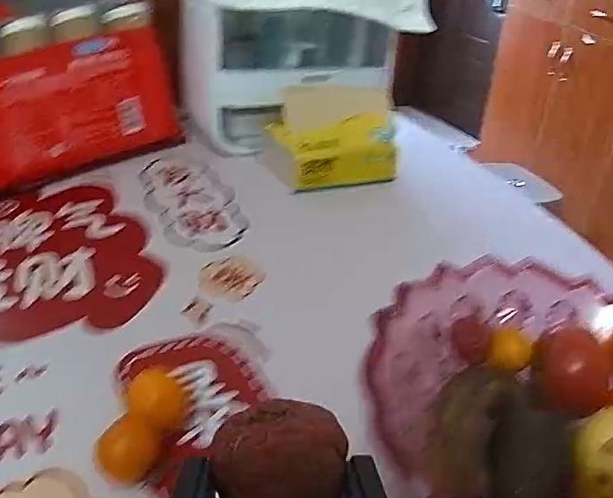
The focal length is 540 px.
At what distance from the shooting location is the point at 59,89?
0.557m

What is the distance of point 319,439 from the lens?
0.353 feet

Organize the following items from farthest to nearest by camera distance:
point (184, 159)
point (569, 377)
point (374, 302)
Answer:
point (184, 159) → point (374, 302) → point (569, 377)

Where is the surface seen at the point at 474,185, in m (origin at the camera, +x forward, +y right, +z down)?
(0.678, 0.217, -0.087)

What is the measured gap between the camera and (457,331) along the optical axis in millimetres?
342

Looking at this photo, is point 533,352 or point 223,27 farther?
point 223,27

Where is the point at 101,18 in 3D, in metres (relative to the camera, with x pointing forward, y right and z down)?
(0.593, -0.243, -0.293)

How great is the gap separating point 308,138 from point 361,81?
0.133 metres

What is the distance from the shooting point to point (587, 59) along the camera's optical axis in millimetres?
1755

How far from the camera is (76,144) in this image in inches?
23.05

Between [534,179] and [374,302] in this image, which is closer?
[374,302]

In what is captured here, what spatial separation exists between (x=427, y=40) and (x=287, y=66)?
297.1cm

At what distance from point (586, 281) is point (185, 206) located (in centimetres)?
39.3

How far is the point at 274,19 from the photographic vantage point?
1.998 feet

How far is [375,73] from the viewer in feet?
2.231

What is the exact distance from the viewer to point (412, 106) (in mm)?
3505

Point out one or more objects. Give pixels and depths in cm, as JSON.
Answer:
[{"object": "white appliance", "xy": [297, 31], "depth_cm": 63.0}, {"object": "plate", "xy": [403, 348], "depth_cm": 32.4}, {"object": "dark brown wrinkled fruit", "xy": [280, 466], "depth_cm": 10.2}, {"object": "yellow tissue box", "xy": [334, 150], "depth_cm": 59.5}]

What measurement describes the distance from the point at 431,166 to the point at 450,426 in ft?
1.621
